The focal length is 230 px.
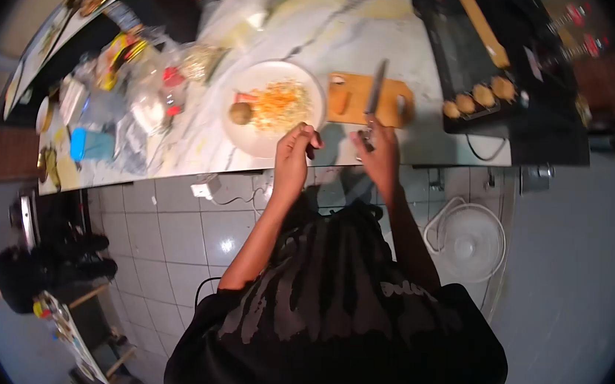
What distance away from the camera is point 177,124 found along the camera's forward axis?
21.67 inches

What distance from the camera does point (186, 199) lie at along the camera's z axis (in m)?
1.46

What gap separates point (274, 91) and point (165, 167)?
1.223 ft

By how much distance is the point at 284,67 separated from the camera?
536 mm

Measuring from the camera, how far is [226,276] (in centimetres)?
38.2

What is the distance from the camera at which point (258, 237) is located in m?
0.36

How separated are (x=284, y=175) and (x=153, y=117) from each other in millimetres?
440

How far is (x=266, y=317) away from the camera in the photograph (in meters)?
0.21

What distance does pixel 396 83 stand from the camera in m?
0.53

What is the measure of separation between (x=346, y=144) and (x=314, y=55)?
0.872 ft

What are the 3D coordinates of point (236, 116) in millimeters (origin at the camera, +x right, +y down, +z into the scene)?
(-168, -180, 501)

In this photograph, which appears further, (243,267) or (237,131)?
(237,131)

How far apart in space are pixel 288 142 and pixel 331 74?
31.4cm

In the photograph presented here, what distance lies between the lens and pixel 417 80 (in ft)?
1.78

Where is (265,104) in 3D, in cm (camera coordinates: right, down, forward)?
(-10.2, -21.3, 51.6)

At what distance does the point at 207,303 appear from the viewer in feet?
1.09

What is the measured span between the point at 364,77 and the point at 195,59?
449mm

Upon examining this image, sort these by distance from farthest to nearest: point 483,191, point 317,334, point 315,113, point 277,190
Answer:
point 483,191, point 315,113, point 277,190, point 317,334

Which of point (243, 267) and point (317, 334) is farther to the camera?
point (243, 267)

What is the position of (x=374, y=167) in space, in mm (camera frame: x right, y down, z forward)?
(132, -49, 438)

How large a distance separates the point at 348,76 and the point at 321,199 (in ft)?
3.17

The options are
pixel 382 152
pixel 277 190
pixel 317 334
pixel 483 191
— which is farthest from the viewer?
pixel 483 191

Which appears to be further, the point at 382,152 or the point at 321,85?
the point at 321,85
